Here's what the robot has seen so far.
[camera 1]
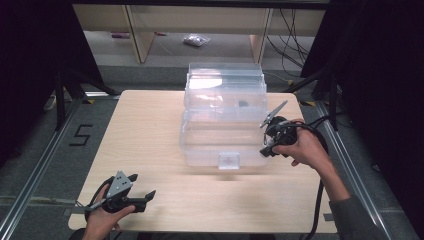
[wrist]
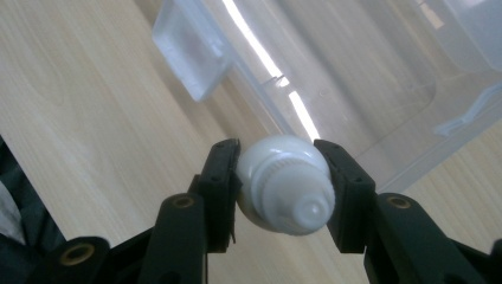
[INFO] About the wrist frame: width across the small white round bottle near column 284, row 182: 2.8 centimetres
